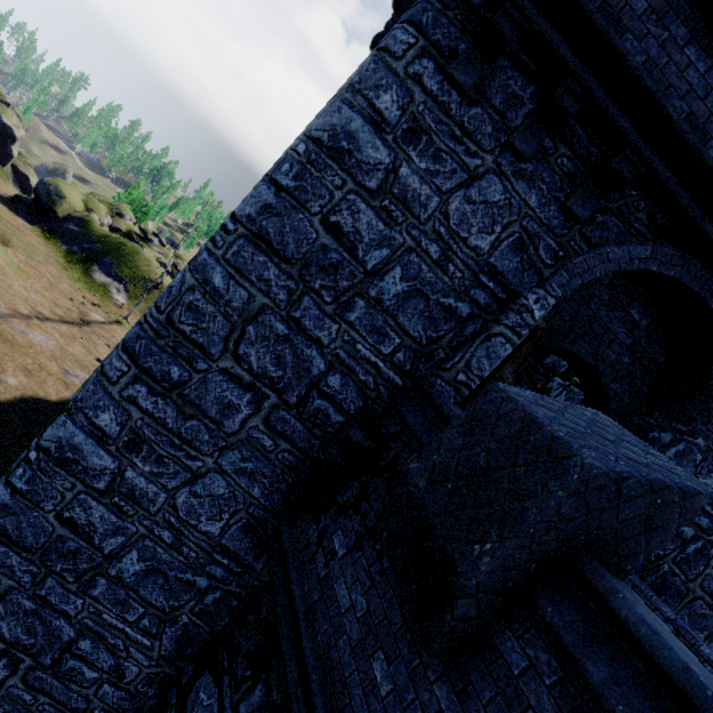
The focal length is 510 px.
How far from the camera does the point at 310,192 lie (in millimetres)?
5851

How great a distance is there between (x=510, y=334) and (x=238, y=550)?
176 inches

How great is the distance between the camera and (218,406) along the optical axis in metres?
6.31

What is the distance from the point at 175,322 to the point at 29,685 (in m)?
5.47

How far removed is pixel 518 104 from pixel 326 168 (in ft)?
7.51

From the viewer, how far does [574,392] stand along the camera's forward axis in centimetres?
1259

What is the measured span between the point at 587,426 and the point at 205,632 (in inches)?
228

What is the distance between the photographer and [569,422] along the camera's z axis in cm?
414

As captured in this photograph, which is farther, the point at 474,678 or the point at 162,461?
the point at 162,461

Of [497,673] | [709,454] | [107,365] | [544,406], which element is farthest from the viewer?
[709,454]

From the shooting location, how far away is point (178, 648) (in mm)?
6987

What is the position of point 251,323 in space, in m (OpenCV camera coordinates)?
(-1.25, -0.39, 6.12)

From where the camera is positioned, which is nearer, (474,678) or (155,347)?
(474,678)

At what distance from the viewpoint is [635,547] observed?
12.5ft

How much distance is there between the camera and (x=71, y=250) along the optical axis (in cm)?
3569

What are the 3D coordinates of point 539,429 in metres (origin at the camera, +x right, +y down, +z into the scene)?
(1.38, 0.55, 3.84)

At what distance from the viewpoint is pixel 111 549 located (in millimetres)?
6603

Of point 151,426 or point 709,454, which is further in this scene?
point 709,454

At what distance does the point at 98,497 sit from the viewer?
6443 mm

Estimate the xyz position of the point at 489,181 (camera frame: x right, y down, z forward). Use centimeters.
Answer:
(156, -204, 597)

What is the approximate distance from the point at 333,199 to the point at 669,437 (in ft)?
18.7

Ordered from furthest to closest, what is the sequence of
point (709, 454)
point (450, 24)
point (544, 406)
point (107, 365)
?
point (709, 454)
point (107, 365)
point (450, 24)
point (544, 406)

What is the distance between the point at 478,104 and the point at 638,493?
14.5ft
